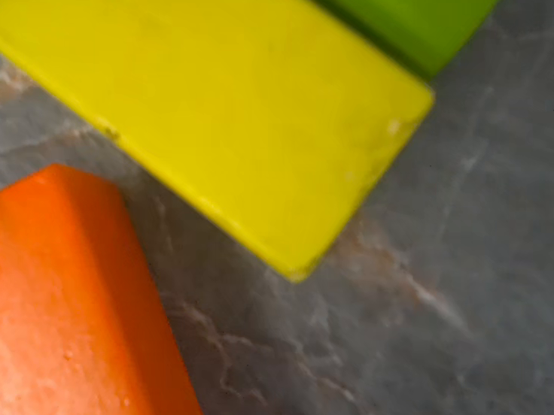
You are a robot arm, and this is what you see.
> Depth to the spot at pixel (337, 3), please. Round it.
8 cm.
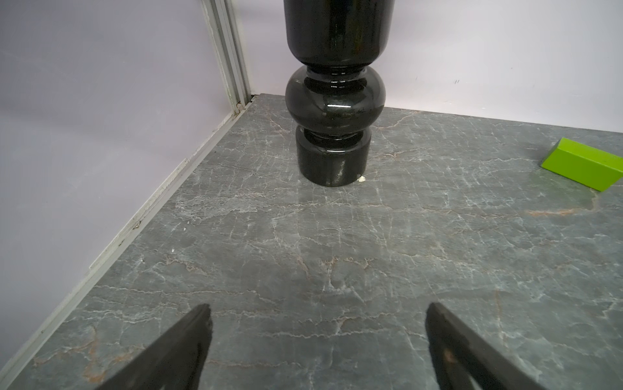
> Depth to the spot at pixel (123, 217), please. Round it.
27 cm.
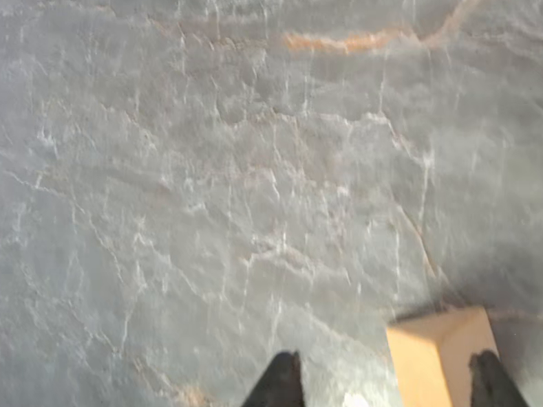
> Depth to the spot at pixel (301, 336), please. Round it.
21 cm.
